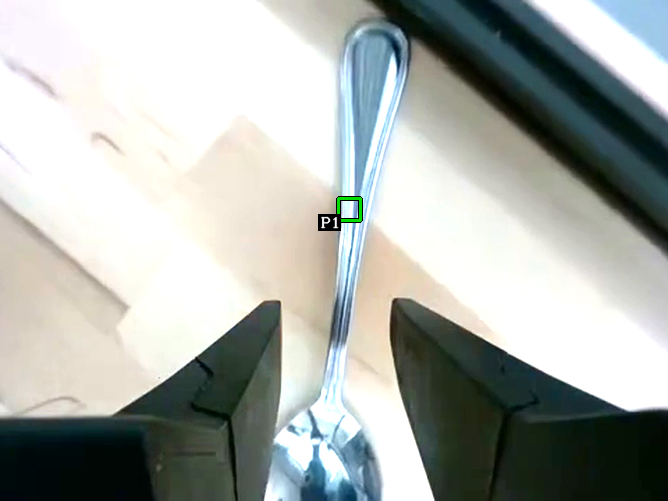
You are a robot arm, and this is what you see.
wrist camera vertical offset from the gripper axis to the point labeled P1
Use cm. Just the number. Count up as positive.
1.7
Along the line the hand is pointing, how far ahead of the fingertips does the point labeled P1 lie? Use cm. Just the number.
4.4
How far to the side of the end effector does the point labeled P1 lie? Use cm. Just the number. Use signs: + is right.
0.4
